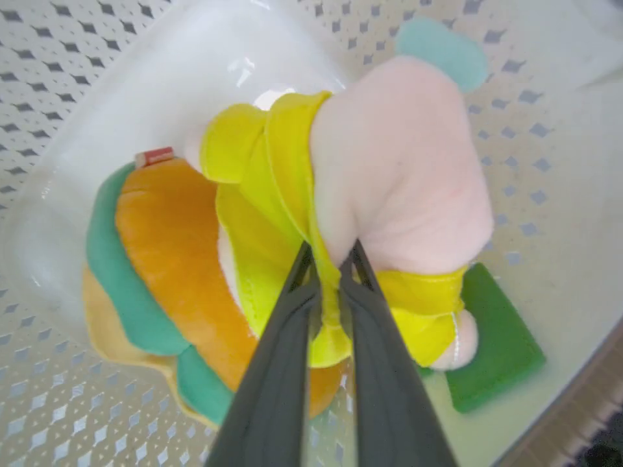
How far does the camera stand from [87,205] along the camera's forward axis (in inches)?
8.39

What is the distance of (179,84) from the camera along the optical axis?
200 millimetres

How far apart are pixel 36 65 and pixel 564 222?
235mm

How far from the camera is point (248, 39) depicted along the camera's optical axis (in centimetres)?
19.3

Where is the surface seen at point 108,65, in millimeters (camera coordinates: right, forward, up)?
(-111, 175, 92)

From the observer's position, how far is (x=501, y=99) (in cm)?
11.5

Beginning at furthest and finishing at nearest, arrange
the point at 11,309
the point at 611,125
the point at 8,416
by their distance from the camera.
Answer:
1. the point at 11,309
2. the point at 8,416
3. the point at 611,125

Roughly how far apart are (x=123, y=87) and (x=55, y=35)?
0.05 metres

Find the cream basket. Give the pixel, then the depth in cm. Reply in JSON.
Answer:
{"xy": [575, 163], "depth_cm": 10.2}

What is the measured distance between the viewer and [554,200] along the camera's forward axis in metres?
0.11

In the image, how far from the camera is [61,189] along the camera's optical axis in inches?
8.18

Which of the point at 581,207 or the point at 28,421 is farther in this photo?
the point at 28,421

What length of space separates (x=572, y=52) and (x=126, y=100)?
0.730ft

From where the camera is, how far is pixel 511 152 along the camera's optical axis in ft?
0.40

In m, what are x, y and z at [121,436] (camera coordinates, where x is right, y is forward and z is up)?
(-0.111, 0.192, -0.119)

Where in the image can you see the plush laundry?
(394, 175)

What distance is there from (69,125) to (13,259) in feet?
0.30

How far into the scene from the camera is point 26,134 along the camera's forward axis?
6.80 inches

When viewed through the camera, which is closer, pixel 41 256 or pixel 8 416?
pixel 8 416
